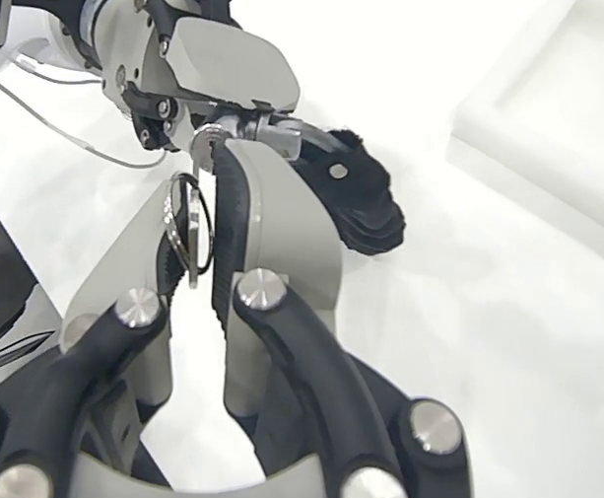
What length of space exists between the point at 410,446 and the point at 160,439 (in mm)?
440

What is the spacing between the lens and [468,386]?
1.377ft

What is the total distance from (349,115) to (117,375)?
0.421m

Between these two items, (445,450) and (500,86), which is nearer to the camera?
(445,450)

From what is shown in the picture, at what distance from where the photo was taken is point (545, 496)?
0.401 m

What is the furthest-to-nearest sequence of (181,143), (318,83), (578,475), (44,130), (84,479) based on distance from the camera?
(44,130), (318,83), (578,475), (181,143), (84,479)

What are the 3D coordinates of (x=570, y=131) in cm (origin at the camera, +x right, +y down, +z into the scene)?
(22.0, -9.6, 41.1)

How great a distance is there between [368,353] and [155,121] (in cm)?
28.9

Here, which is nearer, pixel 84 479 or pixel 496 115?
pixel 84 479

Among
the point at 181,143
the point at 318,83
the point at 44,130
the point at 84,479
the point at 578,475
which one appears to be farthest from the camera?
the point at 44,130

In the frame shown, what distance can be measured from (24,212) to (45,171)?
5.6cm

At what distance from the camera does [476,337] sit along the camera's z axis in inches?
16.66

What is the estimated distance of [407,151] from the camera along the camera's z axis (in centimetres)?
45.1

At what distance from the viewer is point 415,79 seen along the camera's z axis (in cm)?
45.7

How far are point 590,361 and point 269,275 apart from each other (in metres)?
0.396

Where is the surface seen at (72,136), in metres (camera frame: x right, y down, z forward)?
(-0.277, -0.132, 0.520)

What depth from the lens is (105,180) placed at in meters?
0.505

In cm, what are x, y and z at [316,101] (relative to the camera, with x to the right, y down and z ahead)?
(1.3, -14.9, 47.3)

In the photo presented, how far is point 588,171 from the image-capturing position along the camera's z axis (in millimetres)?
395

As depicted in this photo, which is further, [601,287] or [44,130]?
[44,130]

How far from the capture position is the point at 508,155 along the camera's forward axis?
0.404 meters

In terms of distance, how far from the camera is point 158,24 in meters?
0.194

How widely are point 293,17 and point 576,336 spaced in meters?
0.393
